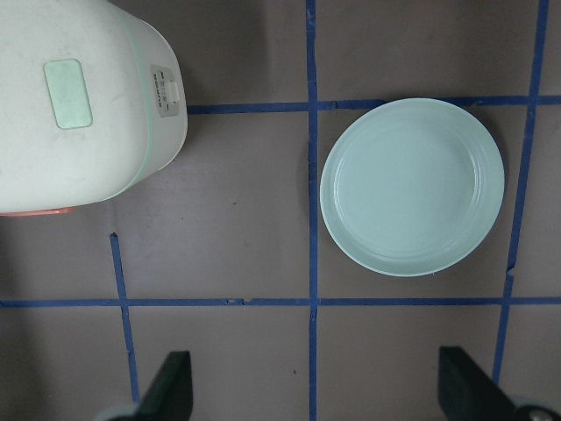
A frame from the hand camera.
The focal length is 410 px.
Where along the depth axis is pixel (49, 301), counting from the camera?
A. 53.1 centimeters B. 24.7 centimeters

A. 53.1 centimeters

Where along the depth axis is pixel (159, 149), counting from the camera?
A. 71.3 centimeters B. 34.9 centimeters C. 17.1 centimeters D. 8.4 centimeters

B. 34.9 centimeters

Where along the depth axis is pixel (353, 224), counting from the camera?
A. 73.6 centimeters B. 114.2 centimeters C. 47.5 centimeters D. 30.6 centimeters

C. 47.5 centimeters

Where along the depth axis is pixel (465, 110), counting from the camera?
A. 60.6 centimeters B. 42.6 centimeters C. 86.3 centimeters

B. 42.6 centimeters

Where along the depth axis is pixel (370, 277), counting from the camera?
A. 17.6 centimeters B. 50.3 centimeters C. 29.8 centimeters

B. 50.3 centimeters

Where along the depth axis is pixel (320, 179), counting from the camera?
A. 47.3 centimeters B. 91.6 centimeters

A. 47.3 centimeters

